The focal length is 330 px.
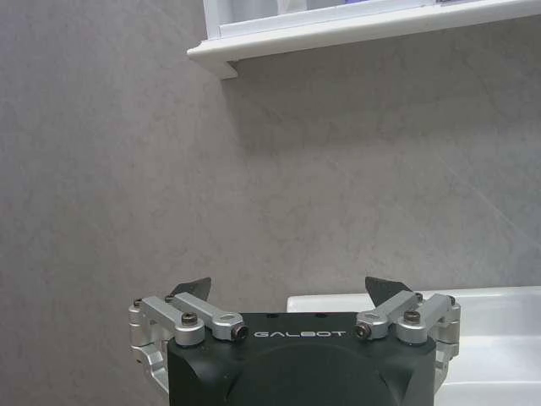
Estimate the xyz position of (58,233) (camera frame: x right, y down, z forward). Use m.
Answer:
(-0.377, 0.047, 0.576)

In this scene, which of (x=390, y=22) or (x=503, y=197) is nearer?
(x=390, y=22)

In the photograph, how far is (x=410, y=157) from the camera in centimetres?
47.3

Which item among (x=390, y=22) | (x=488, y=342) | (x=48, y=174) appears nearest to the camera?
(x=390, y=22)

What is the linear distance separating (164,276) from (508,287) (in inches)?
21.22

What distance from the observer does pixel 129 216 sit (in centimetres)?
55.3

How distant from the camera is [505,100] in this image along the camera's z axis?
442mm

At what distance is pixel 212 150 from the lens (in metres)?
0.512

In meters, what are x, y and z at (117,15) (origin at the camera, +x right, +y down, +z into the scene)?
(-0.236, -0.288, 0.495)

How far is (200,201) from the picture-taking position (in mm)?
531

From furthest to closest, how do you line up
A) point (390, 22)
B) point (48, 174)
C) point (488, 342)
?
point (48, 174) > point (488, 342) > point (390, 22)

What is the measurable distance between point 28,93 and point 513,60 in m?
0.726

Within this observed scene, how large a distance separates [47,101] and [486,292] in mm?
741

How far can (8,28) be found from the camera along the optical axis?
52.3 centimetres

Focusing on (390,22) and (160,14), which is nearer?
(390,22)

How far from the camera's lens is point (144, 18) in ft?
1.606

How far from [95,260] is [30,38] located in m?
0.373

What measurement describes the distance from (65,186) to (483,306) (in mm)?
683

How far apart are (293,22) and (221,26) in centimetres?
8.4

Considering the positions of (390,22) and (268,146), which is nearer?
(390,22)

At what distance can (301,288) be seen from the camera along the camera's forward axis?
53.4 cm

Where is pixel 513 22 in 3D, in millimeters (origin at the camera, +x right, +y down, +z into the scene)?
(310, -237, 424)

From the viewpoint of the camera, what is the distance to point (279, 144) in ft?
1.629
